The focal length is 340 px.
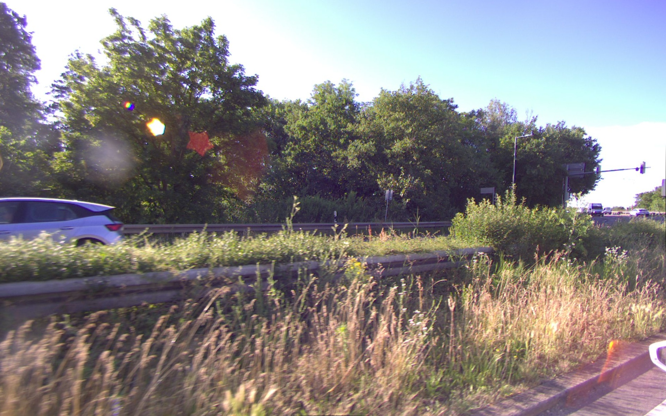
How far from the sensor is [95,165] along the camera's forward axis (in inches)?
547

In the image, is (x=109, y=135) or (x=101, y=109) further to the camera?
(x=109, y=135)

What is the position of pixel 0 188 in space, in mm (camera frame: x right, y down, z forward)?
(-13677, -864, 13942)

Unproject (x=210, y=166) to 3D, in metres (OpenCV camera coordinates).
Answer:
(-6.12, -2.09, 16.75)

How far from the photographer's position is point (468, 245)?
18.7ft

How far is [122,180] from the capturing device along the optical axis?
14.4m

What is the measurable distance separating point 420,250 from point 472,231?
1.76m

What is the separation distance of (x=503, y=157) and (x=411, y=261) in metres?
38.1

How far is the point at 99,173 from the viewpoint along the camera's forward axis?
14348mm

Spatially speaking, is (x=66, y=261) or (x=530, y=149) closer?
(x=66, y=261)

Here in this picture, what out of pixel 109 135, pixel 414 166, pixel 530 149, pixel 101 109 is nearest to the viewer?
pixel 101 109

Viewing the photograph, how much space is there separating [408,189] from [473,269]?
1780cm

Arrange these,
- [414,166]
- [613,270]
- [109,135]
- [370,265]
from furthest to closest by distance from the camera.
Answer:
1. [414,166]
2. [109,135]
3. [613,270]
4. [370,265]

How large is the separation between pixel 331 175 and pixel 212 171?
39.3 ft

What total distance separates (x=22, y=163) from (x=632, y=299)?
20.9 metres

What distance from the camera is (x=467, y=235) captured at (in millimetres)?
6191

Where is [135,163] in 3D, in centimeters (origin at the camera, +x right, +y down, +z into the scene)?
(-870, -196, 1487)

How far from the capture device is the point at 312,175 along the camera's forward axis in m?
26.6

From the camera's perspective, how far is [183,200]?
1591 cm

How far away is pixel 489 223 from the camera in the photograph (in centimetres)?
601

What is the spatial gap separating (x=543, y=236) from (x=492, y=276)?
2137 millimetres

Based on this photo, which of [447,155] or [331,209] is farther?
[447,155]

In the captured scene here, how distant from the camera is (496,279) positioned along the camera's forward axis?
4.89m
